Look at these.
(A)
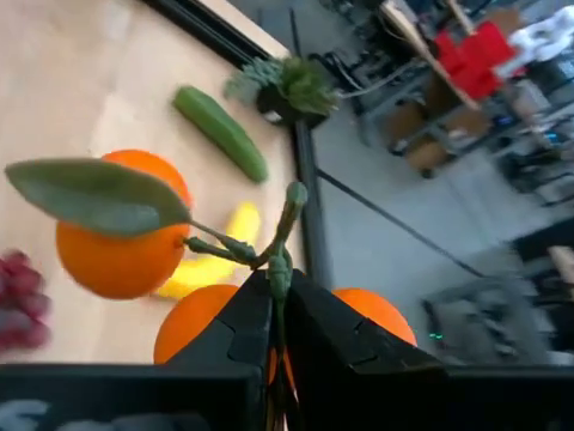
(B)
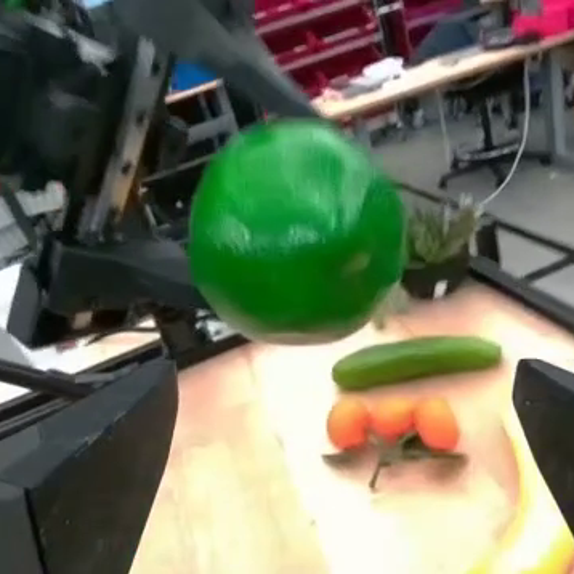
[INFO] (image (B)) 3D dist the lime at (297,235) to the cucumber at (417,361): 40.2 cm.
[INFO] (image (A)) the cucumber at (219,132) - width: 4.1 cm.
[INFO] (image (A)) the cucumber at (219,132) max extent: 15.6 cm.
